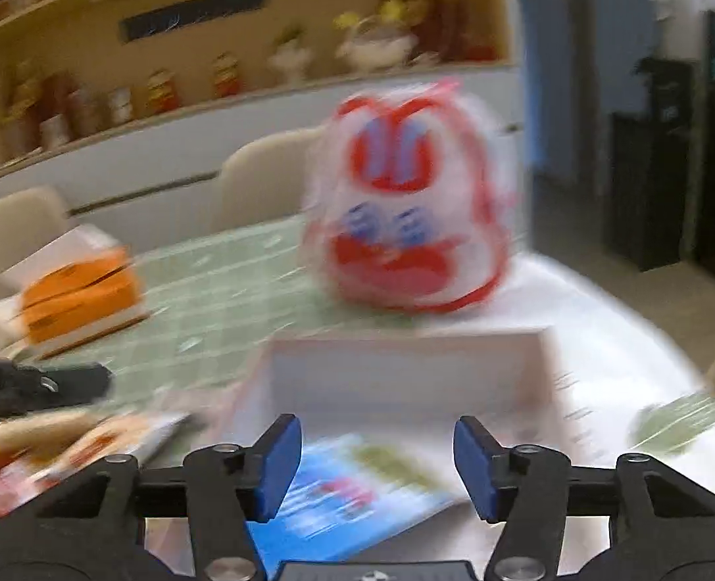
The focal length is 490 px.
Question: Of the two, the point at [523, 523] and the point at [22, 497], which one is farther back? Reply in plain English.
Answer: The point at [22, 497].

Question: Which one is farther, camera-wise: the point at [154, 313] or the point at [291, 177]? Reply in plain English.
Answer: the point at [291, 177]

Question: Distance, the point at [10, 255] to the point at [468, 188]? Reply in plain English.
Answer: Just about 1306 millimetres.

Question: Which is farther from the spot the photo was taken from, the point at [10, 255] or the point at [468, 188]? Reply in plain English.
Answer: The point at [10, 255] lies farther out.

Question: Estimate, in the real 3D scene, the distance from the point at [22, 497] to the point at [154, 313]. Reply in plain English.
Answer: Around 298 millimetres, point to point.

